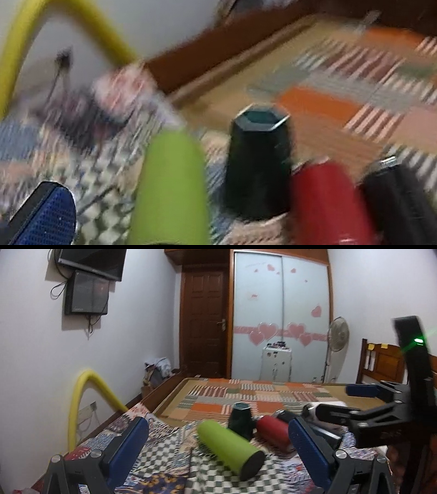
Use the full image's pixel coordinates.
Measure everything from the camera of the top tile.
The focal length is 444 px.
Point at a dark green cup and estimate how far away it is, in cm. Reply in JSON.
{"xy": [260, 170], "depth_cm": 38.3}
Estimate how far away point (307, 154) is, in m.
0.809
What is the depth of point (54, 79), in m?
1.413
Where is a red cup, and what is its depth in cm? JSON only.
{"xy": [333, 233], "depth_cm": 29.9}
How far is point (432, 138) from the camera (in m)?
0.854
